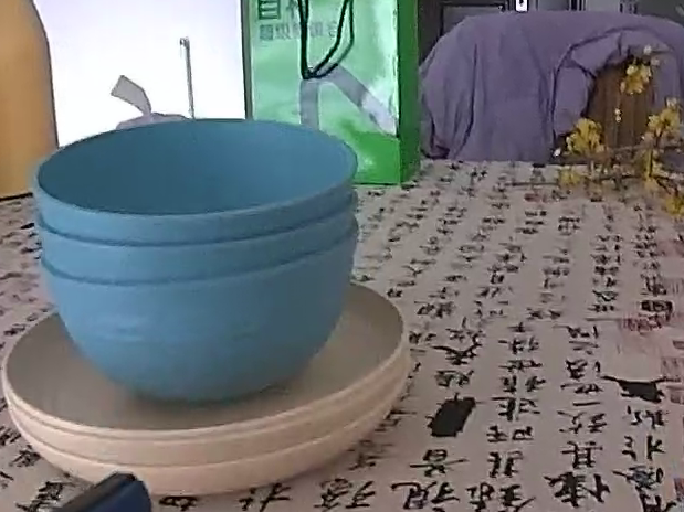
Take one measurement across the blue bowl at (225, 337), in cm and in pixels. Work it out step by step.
Real size ≈ 12.2 cm
Edges: (72, 340), (341, 312)
Apparent size = √((341 - 72)² + (340 - 312)²) = 270 px
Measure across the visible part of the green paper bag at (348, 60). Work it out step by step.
Real size ≈ 19.5 cm
Edges: (247, 62), (417, 59)
Apparent size = √((417 - 247)² + (62 - 59)²) = 170 px
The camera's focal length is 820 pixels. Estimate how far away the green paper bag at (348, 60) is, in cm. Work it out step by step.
Depth = focal length × real size / apparent size = 820 × 19.5 / 170 = 94.1 cm
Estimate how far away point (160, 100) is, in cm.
333.9
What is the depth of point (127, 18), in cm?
323.2
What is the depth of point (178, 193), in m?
0.437
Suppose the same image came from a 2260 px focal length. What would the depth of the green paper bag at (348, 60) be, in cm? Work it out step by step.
Depth = focal length × real size / apparent size = 2260 × 19.5 / 170 = 259.2 cm
